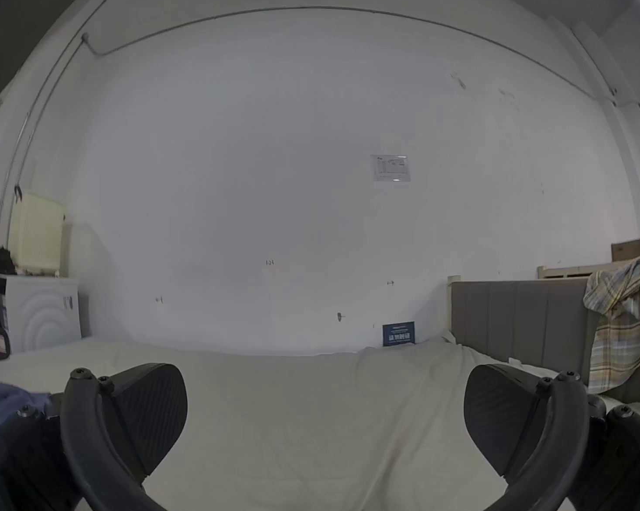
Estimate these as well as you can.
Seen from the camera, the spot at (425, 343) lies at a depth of 1143 millimeters.
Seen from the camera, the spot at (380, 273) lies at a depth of 1243 millimeters.
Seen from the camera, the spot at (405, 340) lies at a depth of 1209 millimeters.
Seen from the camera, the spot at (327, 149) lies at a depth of 1300 millimeters.
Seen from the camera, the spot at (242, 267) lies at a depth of 1217 millimeters.
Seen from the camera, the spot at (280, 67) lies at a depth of 1353 millimeters.
